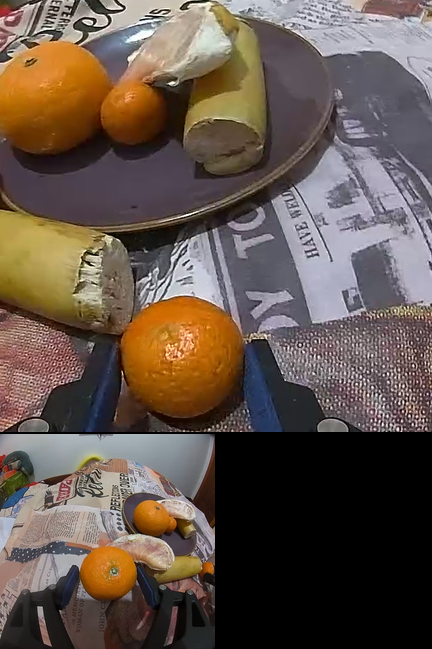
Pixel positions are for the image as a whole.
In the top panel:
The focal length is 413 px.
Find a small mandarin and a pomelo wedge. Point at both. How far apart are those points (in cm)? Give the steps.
Small mandarin: at (182, 355), depth ≈ 10.5 cm
Pomelo wedge: at (184, 48), depth ≈ 16.4 cm
Offset across the image ≈ 11.6 cm
Depth offset = 16.4 - 10.5 = 5.9 cm
Total distance = √(offset across the image² + depth offset²) = √(11.6² + 5.9²) = 13.0 cm
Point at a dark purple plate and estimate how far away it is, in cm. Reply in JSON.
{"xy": [124, 191], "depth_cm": 19.3}
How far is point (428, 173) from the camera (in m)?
0.159
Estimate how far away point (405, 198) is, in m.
0.152
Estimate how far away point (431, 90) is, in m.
0.189
